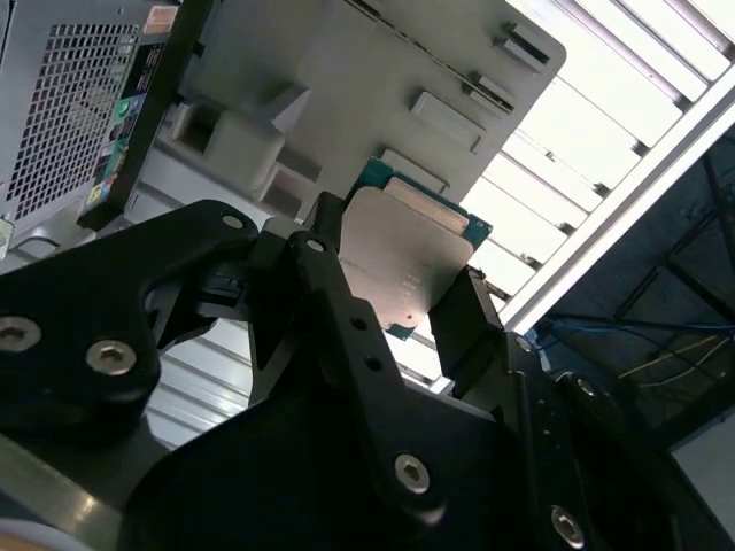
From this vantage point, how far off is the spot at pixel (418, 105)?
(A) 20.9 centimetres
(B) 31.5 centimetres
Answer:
B
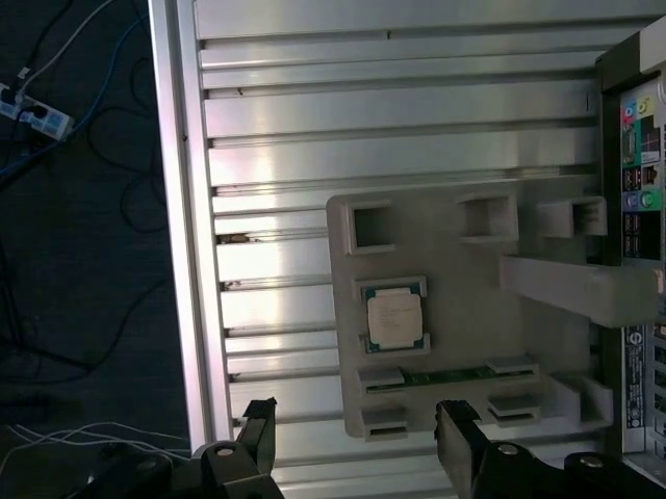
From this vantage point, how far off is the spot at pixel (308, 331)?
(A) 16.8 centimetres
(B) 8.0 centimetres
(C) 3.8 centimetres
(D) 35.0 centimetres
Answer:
D
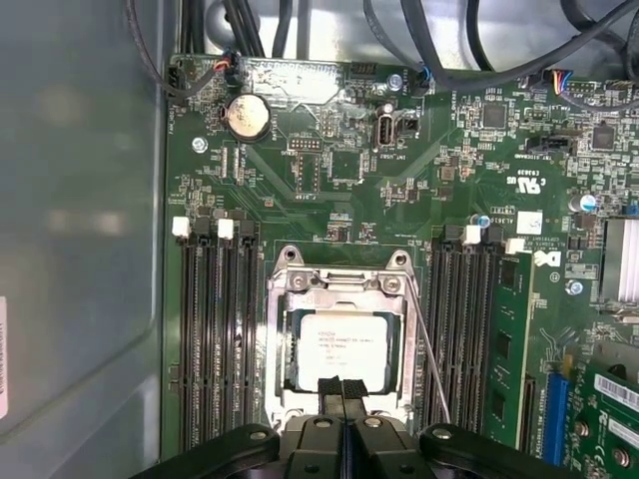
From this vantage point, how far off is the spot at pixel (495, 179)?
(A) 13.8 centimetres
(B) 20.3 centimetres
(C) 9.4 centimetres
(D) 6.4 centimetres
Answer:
B
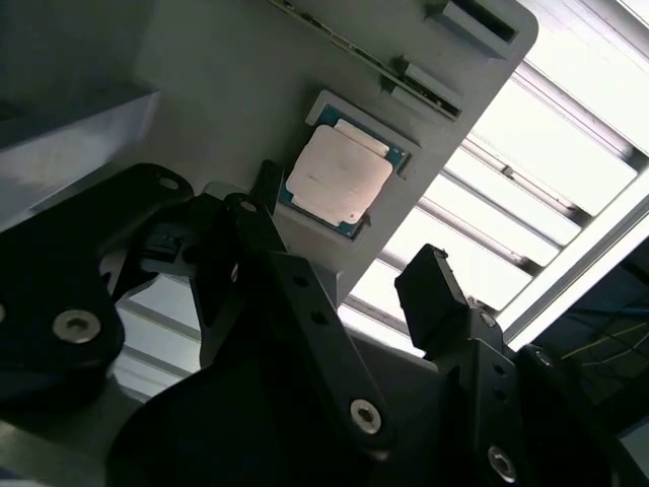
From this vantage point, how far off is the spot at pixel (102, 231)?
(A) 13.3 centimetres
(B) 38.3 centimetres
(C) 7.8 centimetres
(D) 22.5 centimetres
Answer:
C
